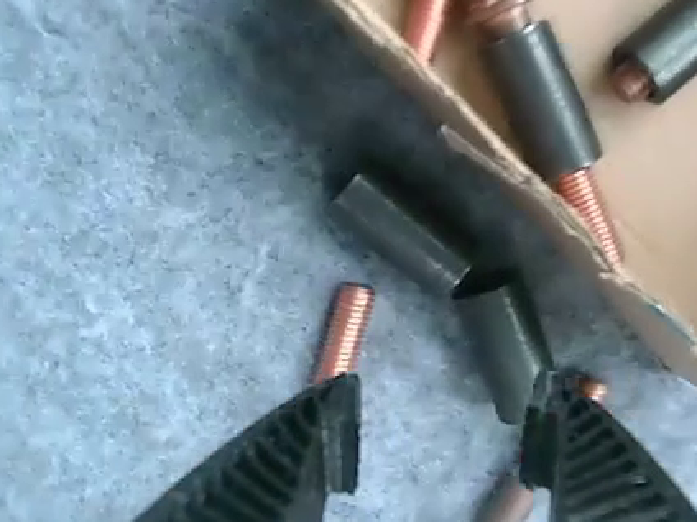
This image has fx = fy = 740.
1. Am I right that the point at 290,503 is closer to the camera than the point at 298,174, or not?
yes
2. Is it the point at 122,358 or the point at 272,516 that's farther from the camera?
the point at 122,358
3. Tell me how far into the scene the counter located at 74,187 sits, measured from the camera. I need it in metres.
0.176 m
